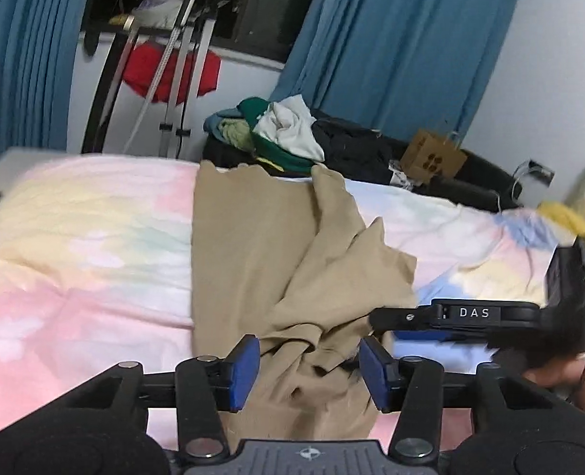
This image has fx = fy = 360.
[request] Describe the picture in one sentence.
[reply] A black gripper reaches over a tan garment spread on a pastel-coloured bed, with more clothes, metal poles and blue curtains behind it.
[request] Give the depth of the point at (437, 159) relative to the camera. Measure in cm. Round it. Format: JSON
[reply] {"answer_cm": 193}
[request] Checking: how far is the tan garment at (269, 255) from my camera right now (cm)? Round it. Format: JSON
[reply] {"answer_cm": 50}
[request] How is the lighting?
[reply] The scene is brightly lit, with pale, washed-out areas on the bedding and wall.
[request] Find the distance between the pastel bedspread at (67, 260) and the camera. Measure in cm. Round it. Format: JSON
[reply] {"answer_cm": 37}
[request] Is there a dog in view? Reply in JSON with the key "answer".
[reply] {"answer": "no"}
